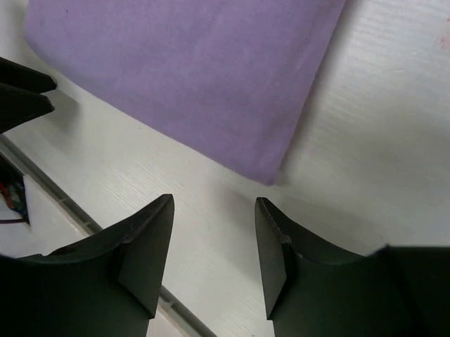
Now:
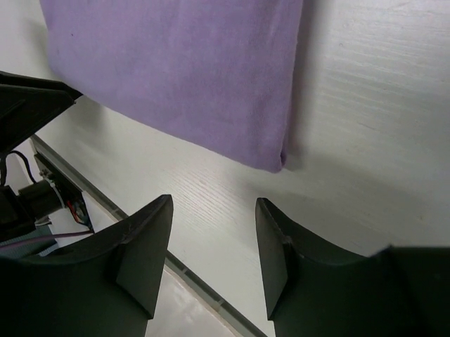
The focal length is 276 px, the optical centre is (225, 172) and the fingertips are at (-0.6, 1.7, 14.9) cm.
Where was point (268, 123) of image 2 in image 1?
[274, 142]
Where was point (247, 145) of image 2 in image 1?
[249, 157]
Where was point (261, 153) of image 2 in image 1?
[260, 167]
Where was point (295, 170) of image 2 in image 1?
[281, 186]
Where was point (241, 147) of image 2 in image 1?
[242, 158]
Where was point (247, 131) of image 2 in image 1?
[252, 146]
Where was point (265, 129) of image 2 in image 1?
[269, 146]
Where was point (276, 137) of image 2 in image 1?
[277, 155]
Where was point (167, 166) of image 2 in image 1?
[144, 162]
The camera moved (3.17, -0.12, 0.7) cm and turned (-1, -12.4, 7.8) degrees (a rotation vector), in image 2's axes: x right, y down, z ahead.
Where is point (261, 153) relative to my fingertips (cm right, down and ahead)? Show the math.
Same point in image 1: (260, 167)
Lens distortion: small
Corrected for the turn = (260, 167) rotated by (1, 12.4, -7.8) degrees = (322, 153)
Shift in x = 322 - 261 = 61 px
Pixels from centre = 322 - 225 = 97 px
Depth = (focal length * move right - pixels from centre * move ahead) / shift = (276 * 3.17 - 97 * 0.7) / 61 = (874.92 - 67.9) / 61 = 807.02 / 61 = 13.2 cm
Right of the camera = (x - centre x) * depth / focal length = (261 - 225) * 13.2 / 276 = 1.7 cm
Down from the camera = (y - centre y) * depth / focal length = (153 - 172) * 13.2 / 276 = -0.9 cm
From the fingertips = (right, down, depth) - fingertips = (1.7, -0.9, 13.2) - (-0.6, 1.7, 14.9) = (2.3, -2.6, -1.7) cm
Between the fingers? no
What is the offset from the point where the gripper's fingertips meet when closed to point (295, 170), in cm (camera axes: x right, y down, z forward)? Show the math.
Same point in image 1: (281, 186)
Lens distortion: small
Corrected for the turn = (281, 186) rotated by (1, 12.4, -7.8) degrees = (348, 169)
Shift in x = 348 - 295 = 53 px
Pixels from centre = 348 - 225 = 123 px
Depth = (focal length * move right - pixels from centre * move ahead) / shift = (276 * 3.17 - 123 * 0.7) / 53 = (874.92 - 86.1) / 53 = 788.82 / 53 = 14.9 cm
Right of the camera = (x - centre x) * depth / focal length = (295 - 225) * 14.9 / 276 = 3.8 cm
Down from the camera = (y - centre y) * depth / focal length = (170 - 172) * 14.9 / 276 = -0.1 cm
From the fingertips = (right, down, depth) - fingertips = (3.8, -0.1, 14.9) - (-0.6, 1.7, 14.9) = (4.4, -1.8, 0.0) cm
Between the fingers? maybe
